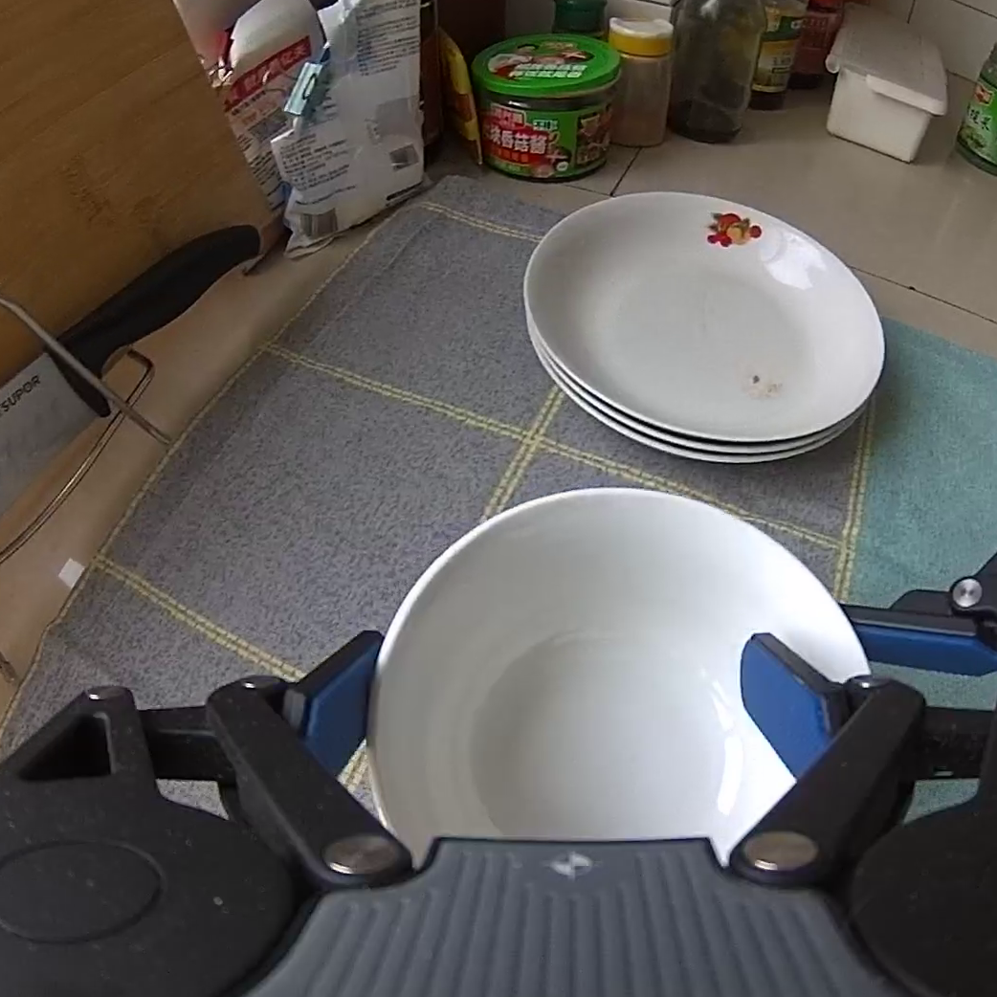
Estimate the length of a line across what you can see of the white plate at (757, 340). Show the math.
Physical span ≈ 18.2 cm
Opposite edges: (528, 266), (880, 367)
Span in the image = √((880 − 528)² + (367 − 266)²) = 366 px
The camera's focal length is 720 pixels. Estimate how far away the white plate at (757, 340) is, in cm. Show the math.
Depth = focal length × physical span ÷ span in the image = 720 × 18.2 ÷ 366 = 35.8 cm
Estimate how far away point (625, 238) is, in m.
0.384
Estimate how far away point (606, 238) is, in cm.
37.7
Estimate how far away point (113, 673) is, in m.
0.252
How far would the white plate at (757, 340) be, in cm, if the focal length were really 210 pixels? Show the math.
Depth = focal length × physical span ÷ span in the image = 210 × 18.2 ÷ 366 = 10.4 cm
